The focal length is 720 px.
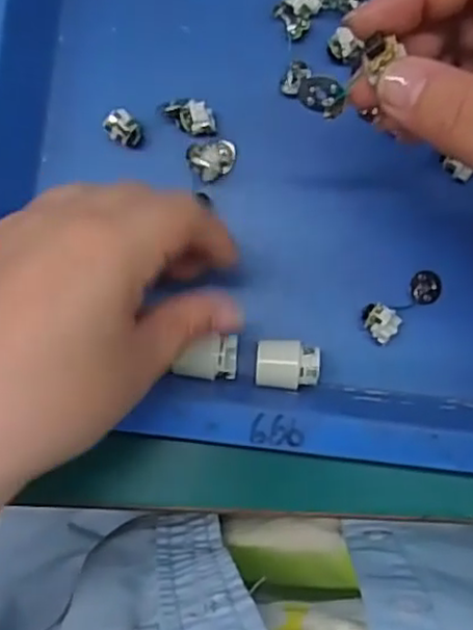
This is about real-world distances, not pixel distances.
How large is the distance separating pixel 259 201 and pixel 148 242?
108 mm

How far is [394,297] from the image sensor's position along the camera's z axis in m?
0.32

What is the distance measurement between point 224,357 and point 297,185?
8.7 cm

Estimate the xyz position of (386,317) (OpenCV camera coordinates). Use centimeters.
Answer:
(6.5, 0.1, 30.7)

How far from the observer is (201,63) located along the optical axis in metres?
0.33

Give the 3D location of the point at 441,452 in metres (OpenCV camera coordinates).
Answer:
(0.081, 0.055, 0.281)

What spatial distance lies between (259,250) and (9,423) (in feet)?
0.51

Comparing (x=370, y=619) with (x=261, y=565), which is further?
(x=261, y=565)

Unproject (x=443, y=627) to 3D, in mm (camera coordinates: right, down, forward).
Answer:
(62, 94, 211)

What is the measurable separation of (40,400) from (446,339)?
18.8cm

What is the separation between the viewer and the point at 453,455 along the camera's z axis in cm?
28.1

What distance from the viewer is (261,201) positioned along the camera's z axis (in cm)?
32.6

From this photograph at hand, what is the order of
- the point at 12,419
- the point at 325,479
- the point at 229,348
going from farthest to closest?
the point at 325,479
the point at 229,348
the point at 12,419

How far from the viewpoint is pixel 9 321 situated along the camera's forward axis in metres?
0.21

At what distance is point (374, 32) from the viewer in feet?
0.70

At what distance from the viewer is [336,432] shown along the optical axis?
282 mm

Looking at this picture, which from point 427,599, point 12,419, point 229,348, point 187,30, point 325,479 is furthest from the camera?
point 325,479

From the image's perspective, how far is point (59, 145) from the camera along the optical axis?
1.085ft

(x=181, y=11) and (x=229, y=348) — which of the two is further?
(x=181, y=11)

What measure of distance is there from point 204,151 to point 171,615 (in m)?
0.19

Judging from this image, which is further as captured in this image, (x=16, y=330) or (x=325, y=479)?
(x=325, y=479)

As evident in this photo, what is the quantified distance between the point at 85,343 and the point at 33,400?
22mm

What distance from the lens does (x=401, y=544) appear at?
0.961 ft
